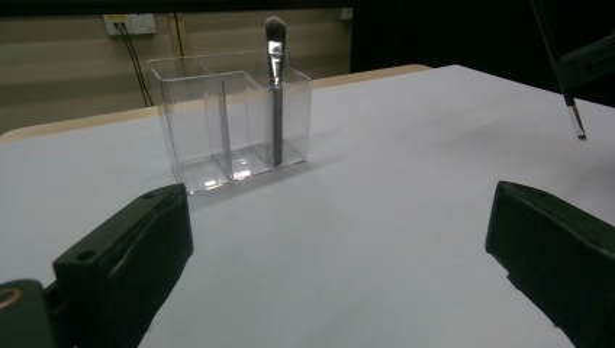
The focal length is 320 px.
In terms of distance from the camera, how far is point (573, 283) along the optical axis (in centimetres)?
6.5

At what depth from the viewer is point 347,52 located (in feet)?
6.300

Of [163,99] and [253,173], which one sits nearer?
[163,99]

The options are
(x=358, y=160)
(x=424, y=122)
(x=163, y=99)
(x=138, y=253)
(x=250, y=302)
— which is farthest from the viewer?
(x=424, y=122)

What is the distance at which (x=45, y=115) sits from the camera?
46.33 inches

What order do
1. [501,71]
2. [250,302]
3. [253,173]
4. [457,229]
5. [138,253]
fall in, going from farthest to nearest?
[501,71], [253,173], [457,229], [250,302], [138,253]

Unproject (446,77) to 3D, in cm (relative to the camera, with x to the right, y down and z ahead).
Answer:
(26.7, -18.7, 60.7)

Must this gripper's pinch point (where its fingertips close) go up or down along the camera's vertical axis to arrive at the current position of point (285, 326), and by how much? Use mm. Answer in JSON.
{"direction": "down", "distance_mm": 80}

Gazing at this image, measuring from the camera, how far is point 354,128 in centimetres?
40.3

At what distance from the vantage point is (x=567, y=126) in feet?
1.425

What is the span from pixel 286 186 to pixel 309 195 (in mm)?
24

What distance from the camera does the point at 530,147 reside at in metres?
0.379

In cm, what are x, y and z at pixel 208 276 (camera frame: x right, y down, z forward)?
(-6.5, 6.7, 20.4)

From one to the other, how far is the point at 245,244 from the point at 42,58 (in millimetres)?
1323

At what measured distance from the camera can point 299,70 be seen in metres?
1.791

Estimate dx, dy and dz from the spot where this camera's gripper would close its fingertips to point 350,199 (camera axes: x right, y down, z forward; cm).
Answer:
(2.8, 1.5, 16.6)

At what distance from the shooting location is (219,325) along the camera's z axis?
17.7cm

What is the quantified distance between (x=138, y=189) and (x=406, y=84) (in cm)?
46.9

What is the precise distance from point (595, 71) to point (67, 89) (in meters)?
1.487

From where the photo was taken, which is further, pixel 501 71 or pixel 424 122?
pixel 501 71

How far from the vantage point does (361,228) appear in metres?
0.248

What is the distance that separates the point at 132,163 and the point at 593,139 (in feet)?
1.806

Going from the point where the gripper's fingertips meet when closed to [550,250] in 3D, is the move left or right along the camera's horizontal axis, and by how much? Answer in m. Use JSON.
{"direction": "right", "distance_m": 0.045}

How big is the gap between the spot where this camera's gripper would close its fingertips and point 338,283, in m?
0.112

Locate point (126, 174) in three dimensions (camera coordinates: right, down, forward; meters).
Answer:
(-0.170, 0.001, 0.294)

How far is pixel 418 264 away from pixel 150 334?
173 mm
